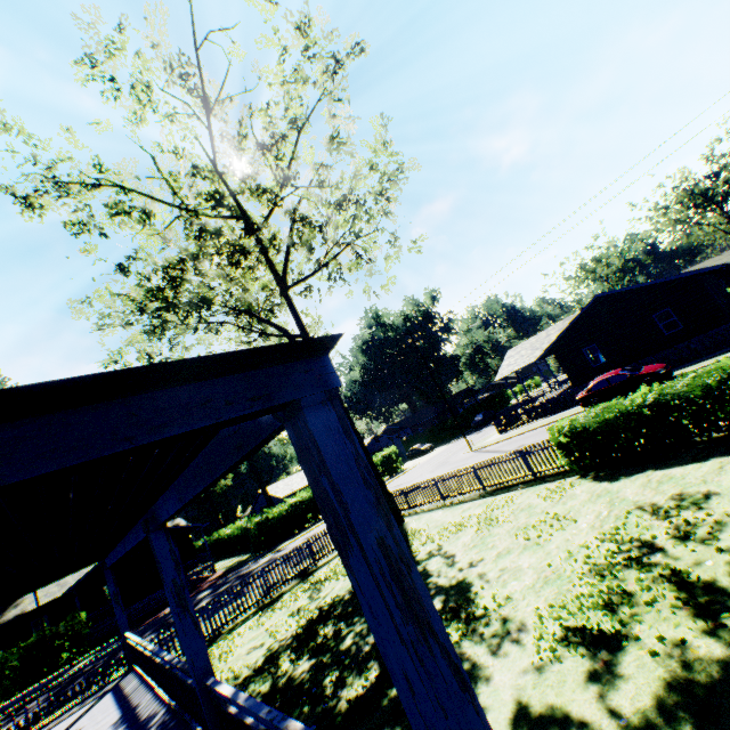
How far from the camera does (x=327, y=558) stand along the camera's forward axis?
18375 millimetres

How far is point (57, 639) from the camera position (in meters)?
22.9

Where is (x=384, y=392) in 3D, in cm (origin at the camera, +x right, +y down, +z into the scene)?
(416, 582, 7606)

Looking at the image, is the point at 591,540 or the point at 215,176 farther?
the point at 215,176

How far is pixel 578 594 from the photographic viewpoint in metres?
6.45

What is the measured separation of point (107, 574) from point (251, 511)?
4836 cm

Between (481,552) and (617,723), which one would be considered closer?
(617,723)

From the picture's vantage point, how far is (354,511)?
175 cm

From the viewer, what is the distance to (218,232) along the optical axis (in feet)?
53.5

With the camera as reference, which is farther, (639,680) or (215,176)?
(215,176)

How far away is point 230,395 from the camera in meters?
1.62

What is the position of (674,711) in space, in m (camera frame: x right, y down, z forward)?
(3.29, 3.68, 3.88)

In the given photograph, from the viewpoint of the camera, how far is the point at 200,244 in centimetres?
1767

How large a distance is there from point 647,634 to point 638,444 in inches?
290

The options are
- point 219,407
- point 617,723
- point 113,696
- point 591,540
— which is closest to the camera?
point 219,407

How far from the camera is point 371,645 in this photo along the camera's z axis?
8.18m

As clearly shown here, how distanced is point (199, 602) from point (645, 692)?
2641 centimetres

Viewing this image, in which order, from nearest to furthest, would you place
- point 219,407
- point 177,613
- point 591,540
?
point 219,407, point 177,613, point 591,540

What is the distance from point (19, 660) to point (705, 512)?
34.1m

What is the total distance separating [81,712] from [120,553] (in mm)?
4913

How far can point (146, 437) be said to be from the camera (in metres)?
1.36

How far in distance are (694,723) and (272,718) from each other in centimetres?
420

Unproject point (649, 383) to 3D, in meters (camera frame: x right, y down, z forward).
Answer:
(15.86, 1.05, 20.34)
